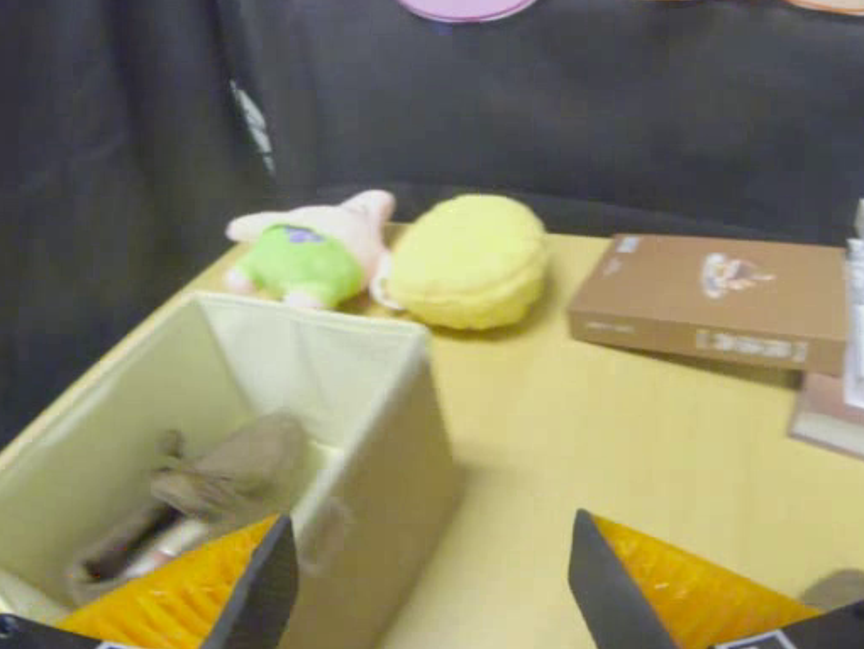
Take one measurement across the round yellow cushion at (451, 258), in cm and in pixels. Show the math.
True size ≈ 15.4 cm
Opposite edges: (394, 250), (545, 272)
Apparent size = √((545 - 394)² + (272 - 250)²) = 153 px
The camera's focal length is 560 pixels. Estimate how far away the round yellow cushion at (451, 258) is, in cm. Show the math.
Distance = focal length × true size / apparent size = 560 × 15.4 / 153 = 56.4 cm
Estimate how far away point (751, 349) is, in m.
0.425
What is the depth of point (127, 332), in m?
0.832
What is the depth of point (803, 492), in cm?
33.6
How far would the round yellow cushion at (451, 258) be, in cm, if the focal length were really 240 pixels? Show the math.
Distance = focal length × true size / apparent size = 240 × 15.4 / 153 = 24.2 cm
